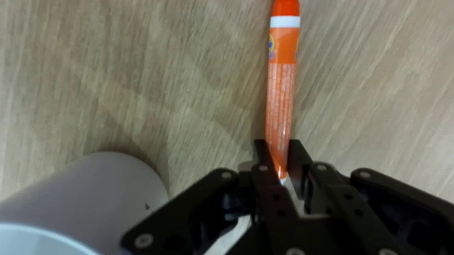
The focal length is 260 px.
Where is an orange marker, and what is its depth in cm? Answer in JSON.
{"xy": [286, 20], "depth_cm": 14.2}
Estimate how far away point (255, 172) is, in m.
0.125
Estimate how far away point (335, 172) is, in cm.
12.6
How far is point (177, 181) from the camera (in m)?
0.188
